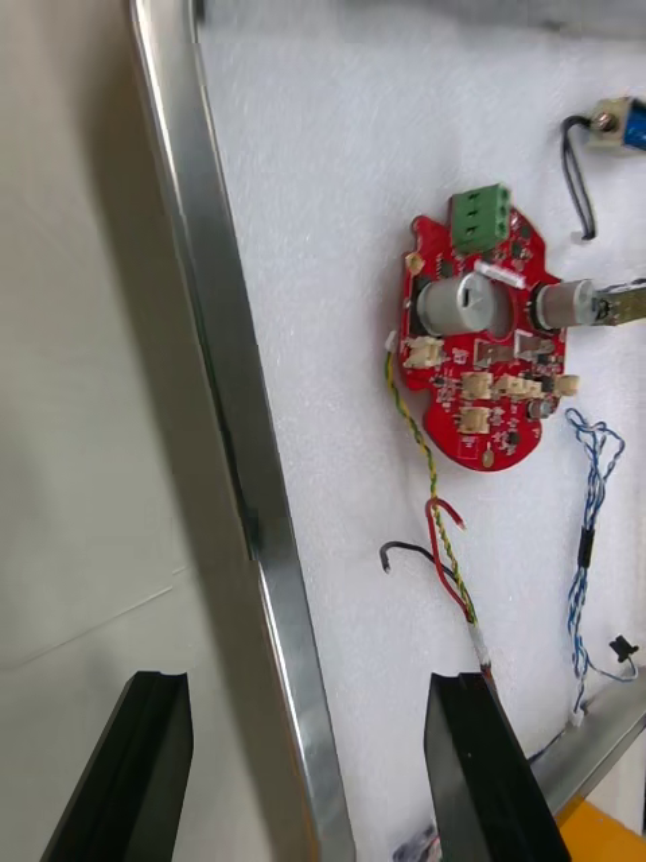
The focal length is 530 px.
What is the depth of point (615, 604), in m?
0.321
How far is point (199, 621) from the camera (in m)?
0.155
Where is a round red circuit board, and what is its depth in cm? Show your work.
Pixel: (510, 433)
Edge pixels: (481, 253), (481, 470)
Size in the image = 470 − 253 = 217 px
Physical size ≈ 8.2 cm
Depth = focal length × physical size / size in the image = 530 × 8.2 / 217 = 20.0 cm
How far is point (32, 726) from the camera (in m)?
0.132
